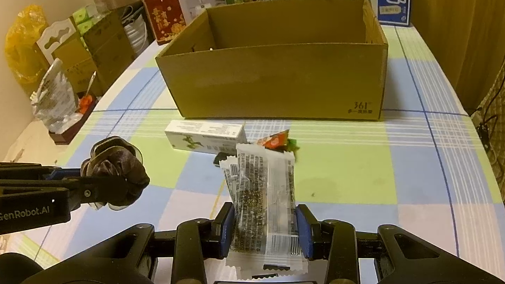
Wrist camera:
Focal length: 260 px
The distance from the camera to the white box @ column 186, row 134 comes out to 37.7 centimeters.
From the lens, the carton @ column 295, row 57 is about 32.3 centimeters away.
Width-wise, the white box @ column 186, row 134 comes in at 4.7 centimeters.
